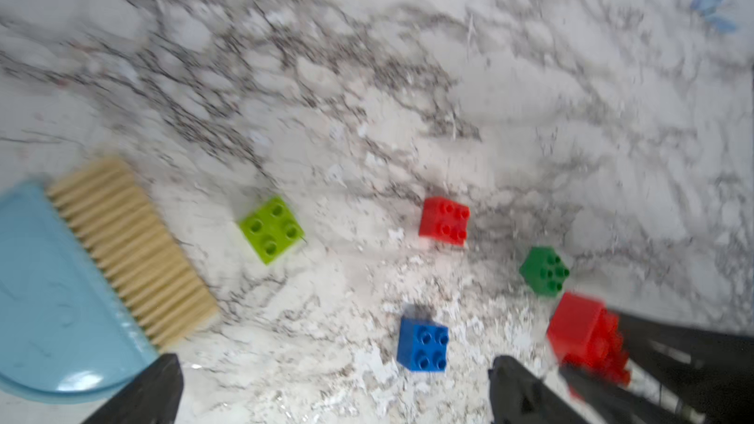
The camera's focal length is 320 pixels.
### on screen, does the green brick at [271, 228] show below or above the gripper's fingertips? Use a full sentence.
In the photo, the green brick at [271, 228] is above the gripper's fingertips.

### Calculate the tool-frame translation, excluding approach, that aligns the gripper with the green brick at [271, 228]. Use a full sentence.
Aligning the claw with the green brick at [271, 228] in the tool frame takes 0.040 meters left and 0.027 meters down.

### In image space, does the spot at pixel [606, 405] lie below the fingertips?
Yes.

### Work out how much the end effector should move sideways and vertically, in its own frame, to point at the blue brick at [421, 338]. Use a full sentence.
The sideways and vertical offset from the gripper's axis to the blue brick at [421, 338] is 0.066 meters right and 0.114 meters down.

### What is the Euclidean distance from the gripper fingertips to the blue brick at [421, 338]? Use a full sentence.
Distance from the claw tips to the blue brick at [421, 338] is estimated at 0.167 meters.

